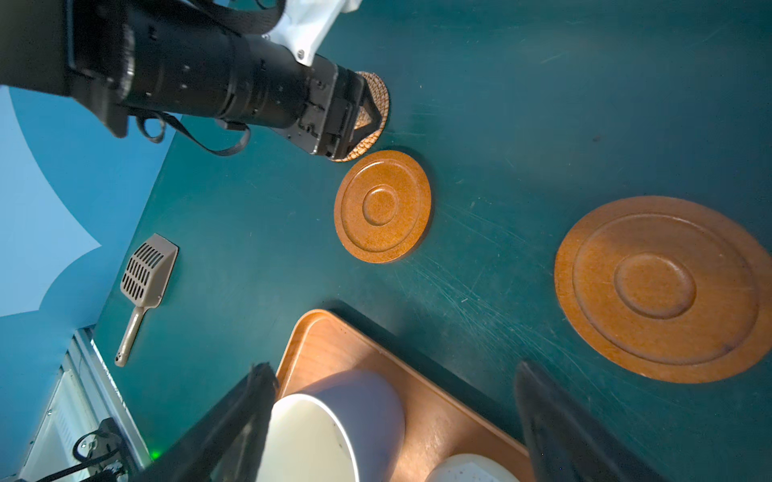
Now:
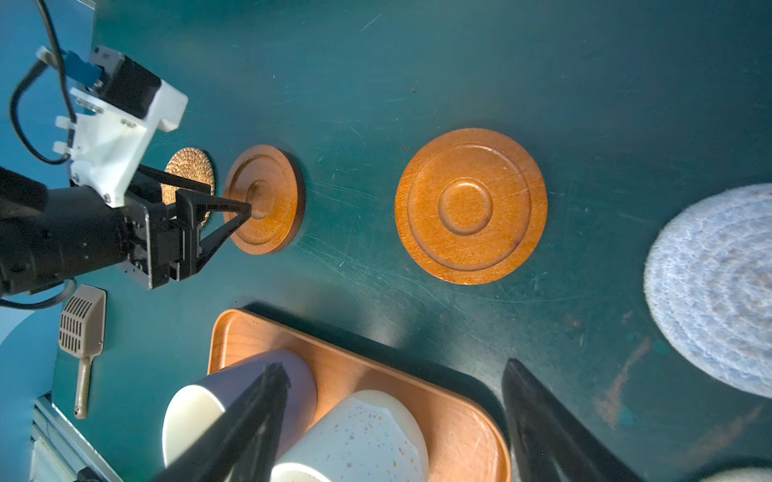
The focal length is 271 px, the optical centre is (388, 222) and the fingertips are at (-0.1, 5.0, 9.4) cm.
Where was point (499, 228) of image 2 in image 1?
[701, 322]
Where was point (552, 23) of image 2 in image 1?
out of view
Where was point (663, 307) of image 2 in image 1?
out of view
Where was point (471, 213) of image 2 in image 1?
[657, 293]
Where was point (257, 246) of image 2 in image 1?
[368, 252]
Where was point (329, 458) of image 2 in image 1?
out of view
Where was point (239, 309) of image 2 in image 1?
[329, 312]
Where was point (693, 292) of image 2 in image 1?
out of view
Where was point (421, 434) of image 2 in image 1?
out of view
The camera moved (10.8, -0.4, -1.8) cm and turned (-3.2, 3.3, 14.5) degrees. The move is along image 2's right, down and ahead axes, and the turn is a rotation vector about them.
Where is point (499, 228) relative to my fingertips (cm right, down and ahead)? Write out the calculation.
Match in image 1: (701, 322)
Lens distortion: small
Corrected for the turn = (701, 322) rotated by (3.2, -3.3, -14.5) degrees = (676, 227)
Disparity in x = 676 - 499 = 177 px
Pixels from centre = 676 - 388 = 288 px
Depth = (focal length · move right - pixels from centre · move ahead) / disparity = (271 · 10.8 - 288 · (-1.8)) / 177 = (2926.8 - (-518.4)) / 177 = 3445.2 / 177 = 19.5 cm
Right of the camera = (x - centre x) · depth / focal length = (499 - 388) · 19.5 / 271 = 8.0 cm
Down from the camera = (y - centre y) · depth / focal length = (228 - 222) · 19.5 / 271 = 0.4 cm
Offset = (right, down, depth) - fingertips = (8.0, 0.4, 19.5) - (-0.1, 5.0, 9.4) = (8.1, -4.6, 10.1) cm
If I closed now, would that point be between the fingertips? no
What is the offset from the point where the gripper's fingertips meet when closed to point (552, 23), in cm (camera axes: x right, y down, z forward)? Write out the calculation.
Match in image 1: out of view, so can't triangulate
Depth ≈ 19.4 cm
Right of the camera ≈ 11.8 cm
Down from the camera ≈ -13.3 cm
Offset = (right, down, depth) - fingertips = (11.8, -13.3, 19.4) - (-0.1, 5.0, 9.4) = (11.9, -18.3, 10.0) cm
If I closed now, would that point be between the fingertips? no
